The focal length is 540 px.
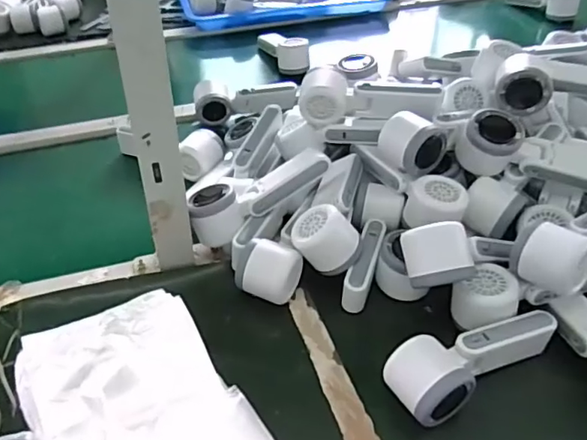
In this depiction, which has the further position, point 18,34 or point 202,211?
point 18,34

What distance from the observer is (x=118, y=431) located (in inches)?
15.59

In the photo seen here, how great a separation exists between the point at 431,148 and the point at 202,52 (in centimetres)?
76.0

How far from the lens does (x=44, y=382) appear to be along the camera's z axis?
421mm

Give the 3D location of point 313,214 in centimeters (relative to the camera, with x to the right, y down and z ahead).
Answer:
(1.9, -0.7, 56.4)

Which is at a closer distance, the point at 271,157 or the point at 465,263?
the point at 465,263

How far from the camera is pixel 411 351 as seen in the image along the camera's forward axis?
1.561 feet

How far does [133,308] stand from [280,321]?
0.150 metres

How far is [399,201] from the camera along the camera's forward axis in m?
0.610

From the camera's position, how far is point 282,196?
0.594m

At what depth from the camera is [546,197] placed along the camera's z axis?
0.624 metres

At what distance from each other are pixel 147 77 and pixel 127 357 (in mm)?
235

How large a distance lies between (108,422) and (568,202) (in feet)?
1.685

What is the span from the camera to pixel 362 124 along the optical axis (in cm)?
67.6

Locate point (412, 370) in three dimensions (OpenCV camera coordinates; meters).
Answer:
(0.097, 0.125, 0.470)

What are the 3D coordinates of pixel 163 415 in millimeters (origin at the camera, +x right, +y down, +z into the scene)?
(-102, 150, 416)

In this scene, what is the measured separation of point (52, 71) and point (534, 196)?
95.96 inches

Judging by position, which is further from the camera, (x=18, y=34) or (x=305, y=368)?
(x=18, y=34)

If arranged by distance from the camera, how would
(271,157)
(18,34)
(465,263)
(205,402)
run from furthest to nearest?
(18,34) > (271,157) > (465,263) > (205,402)

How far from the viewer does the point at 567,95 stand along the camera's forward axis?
0.712m

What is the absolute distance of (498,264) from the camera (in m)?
0.547

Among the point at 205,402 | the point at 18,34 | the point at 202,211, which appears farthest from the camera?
the point at 18,34

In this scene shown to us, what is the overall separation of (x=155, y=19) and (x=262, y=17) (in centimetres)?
77.4
